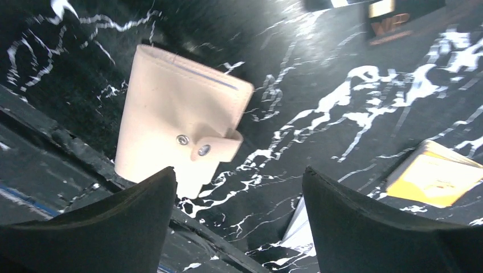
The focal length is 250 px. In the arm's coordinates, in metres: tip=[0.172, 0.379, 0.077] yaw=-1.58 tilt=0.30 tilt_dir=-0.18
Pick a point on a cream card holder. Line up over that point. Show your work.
Cream card holder: at (187, 100)
Spot straight below the gripper: (235, 133)
Offset right in the image ≈ -0.031 m
Offset up in the image ≈ 0.030 m
Image right, in the arm's axes = (cos(yaw), sin(yaw)) = (cos(-1.58), sin(-1.58)) = (-0.009, -1.000)
Image up, in the arm's axes = (-sin(yaw), cos(yaw)) = (1.000, -0.009)
Move = offset right × image right + offset up × image up = -0.031 × (-0.009, -1.000) + 0.030 × (1.000, -0.009) = (0.030, 0.031) m
New position = tip + move = (0.172, 0.379) + (0.030, 0.031) = (0.202, 0.410) m
Length of the move = √(0.030² + 0.031²) = 0.043 m
Lined up before the move (within 0.02 m)? 0.043 ≥ 0.02, so no
